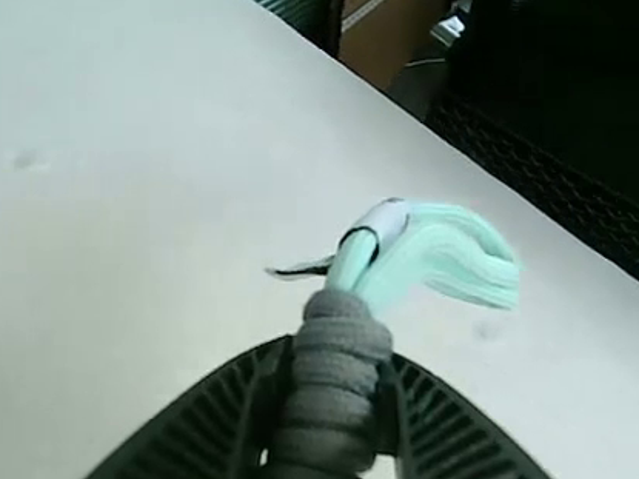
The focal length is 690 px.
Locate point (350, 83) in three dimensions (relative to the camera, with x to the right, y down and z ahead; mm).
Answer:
(21, -107, 480)

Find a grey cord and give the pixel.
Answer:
(322, 416)

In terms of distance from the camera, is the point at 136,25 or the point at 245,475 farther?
the point at 136,25

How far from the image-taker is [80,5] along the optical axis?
1.552 ft

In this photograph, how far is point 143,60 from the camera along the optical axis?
1.501ft

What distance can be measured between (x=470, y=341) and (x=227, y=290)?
140mm

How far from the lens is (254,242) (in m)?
0.400

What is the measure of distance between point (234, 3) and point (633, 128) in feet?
1.054

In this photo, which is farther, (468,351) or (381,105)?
(381,105)

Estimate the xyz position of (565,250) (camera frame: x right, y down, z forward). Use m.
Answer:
(0.158, 0.007, 0.437)

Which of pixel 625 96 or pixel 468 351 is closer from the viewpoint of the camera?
pixel 468 351

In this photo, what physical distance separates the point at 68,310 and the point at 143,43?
19.5 centimetres

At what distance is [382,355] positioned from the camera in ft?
0.422

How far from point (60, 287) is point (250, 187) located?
0.120 metres

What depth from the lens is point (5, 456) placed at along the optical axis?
318 mm

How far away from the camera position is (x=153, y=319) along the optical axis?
365mm

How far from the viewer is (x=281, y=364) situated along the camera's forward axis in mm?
126

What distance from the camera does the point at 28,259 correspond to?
1.217ft
